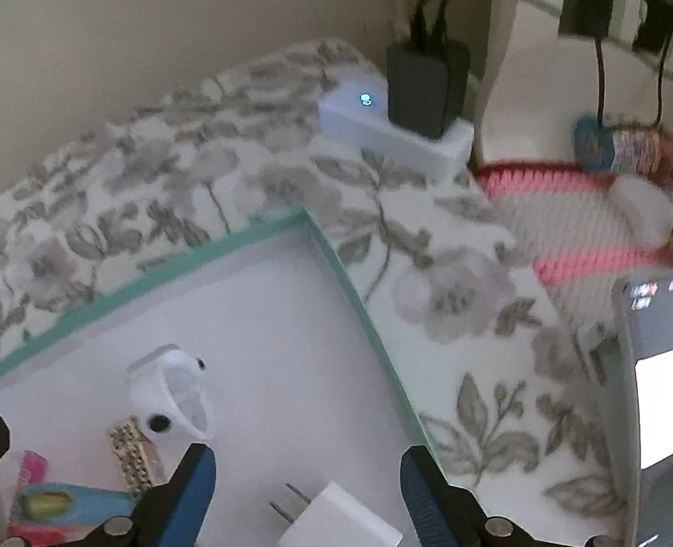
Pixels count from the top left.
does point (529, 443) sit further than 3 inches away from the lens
Yes.
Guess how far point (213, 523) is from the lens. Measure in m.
About 0.158 metres.
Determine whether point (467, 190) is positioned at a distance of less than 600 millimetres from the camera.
Yes.
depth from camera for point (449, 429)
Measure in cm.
About 17.9 centimetres.
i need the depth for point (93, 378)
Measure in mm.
About 205 millimetres.
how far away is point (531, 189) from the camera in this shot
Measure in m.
About 0.274 metres.
